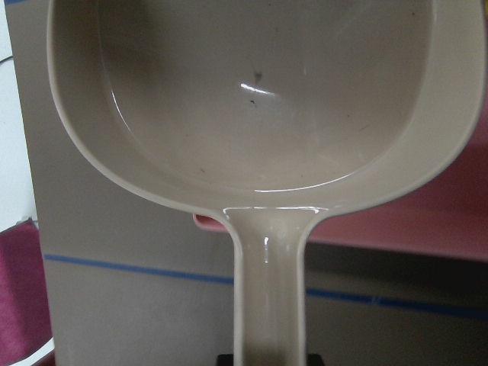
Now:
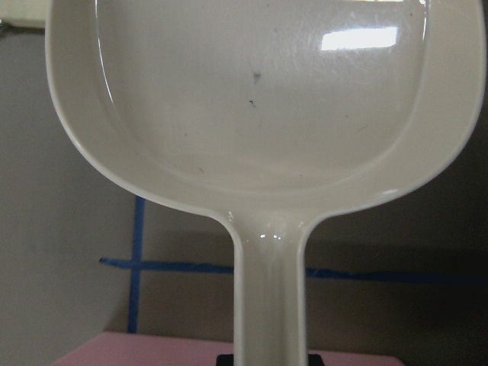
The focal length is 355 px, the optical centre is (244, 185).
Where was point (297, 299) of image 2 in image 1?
moved
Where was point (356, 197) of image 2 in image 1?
moved
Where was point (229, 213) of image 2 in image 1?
moved
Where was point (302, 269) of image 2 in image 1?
moved
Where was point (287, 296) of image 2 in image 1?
moved
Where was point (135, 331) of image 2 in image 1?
out of view
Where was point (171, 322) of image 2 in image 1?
out of view
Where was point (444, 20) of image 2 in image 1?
out of view
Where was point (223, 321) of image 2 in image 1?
out of view
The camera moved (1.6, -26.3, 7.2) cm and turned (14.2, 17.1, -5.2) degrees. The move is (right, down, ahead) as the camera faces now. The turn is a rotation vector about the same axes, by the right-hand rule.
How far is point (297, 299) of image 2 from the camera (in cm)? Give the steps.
In image 1: it moved, so can't triangulate
Depth by eye ≈ 14.0 cm
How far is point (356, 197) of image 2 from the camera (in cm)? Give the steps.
In image 1: it moved, so can't triangulate
Depth by eye ≈ 16.5 cm
